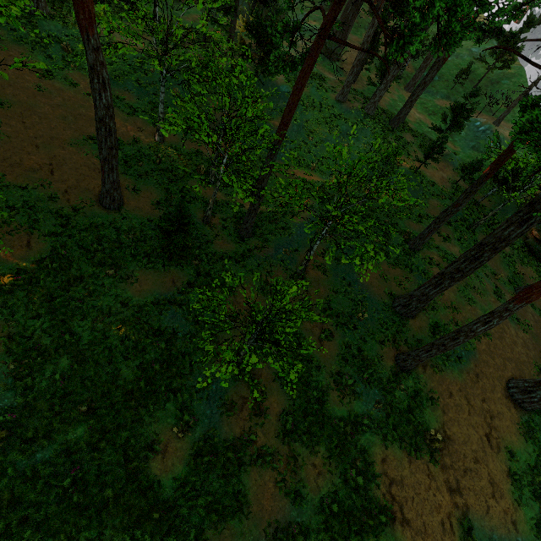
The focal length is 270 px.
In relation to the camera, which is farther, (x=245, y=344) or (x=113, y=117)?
(x=113, y=117)

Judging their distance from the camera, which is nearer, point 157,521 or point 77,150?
point 157,521

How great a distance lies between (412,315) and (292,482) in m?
10.3

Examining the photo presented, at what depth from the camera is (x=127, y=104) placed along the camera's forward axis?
64.3ft

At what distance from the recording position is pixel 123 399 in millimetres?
9367

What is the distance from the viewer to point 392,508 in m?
9.92

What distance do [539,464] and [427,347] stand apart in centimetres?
776

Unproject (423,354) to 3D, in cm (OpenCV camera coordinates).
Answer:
(694, 380, 1223)

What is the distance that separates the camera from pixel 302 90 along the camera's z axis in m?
11.6

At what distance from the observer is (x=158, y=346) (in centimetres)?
1073

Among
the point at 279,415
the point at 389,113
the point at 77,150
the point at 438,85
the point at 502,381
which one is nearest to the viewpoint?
the point at 279,415

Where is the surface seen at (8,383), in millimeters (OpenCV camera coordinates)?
(-8293, 3566, 8547)

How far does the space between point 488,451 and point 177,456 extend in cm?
1334

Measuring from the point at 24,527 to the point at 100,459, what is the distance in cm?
190

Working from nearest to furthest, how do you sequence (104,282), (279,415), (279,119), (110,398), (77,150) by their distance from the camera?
(110,398)
(279,415)
(104,282)
(77,150)
(279,119)

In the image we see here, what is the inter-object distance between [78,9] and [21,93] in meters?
11.8

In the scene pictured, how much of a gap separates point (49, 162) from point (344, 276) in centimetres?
1720

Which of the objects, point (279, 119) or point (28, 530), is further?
point (279, 119)

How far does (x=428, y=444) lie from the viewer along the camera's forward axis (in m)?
11.7

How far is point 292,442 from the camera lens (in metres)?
10.1

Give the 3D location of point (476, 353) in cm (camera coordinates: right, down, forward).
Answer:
(1131, 457, 1486)

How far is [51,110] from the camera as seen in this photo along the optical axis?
16.1 meters

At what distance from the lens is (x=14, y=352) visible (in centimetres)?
909
